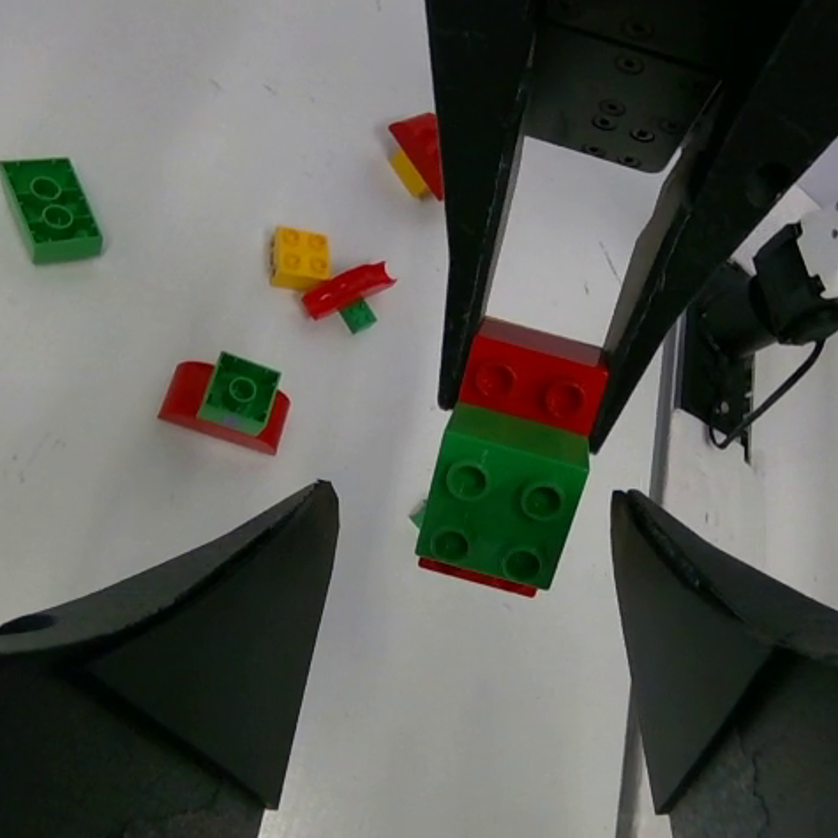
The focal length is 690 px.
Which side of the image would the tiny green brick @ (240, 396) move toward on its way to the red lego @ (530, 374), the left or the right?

right

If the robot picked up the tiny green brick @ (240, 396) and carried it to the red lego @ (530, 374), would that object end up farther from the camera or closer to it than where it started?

closer

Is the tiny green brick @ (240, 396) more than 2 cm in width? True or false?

True.

